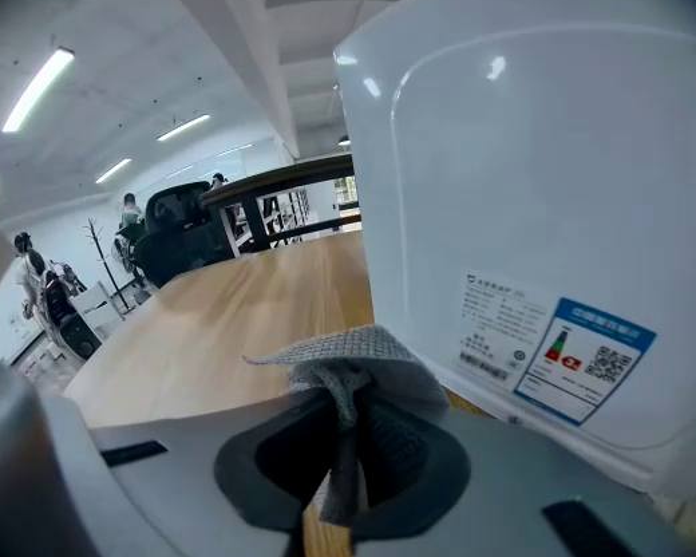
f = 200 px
So how far away from us is the spot at pixel (213,169) in this picture? In cm, please.
Answer: 418.0 centimetres.
What depth does the camera see the spot at pixel (479,264) at? In cm, please.
Answer: 8.4 centimetres.
Is the spot at pixel (193,126) more than 800 centimetres from where the picture was taken? Return a boolean.
Answer: False
